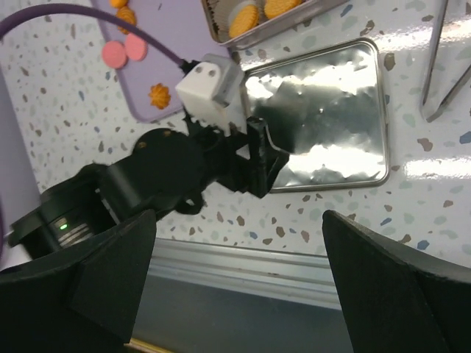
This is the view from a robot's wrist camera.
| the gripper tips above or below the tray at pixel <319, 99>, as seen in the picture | below |
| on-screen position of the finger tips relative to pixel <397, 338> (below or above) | above |
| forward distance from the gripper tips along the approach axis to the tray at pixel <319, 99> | 24.9 cm |
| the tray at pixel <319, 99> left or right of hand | right |
